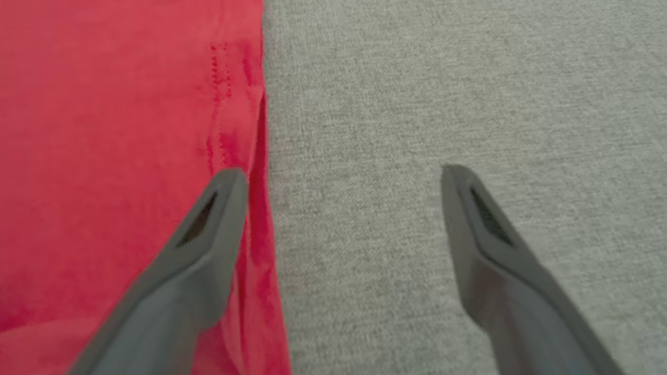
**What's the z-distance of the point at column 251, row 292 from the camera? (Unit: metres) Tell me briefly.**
Close to 0.12 metres.

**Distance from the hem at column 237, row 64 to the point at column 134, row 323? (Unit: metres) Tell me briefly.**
Roughly 0.12 metres.

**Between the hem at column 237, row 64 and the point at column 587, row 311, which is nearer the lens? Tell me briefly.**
The point at column 587, row 311.

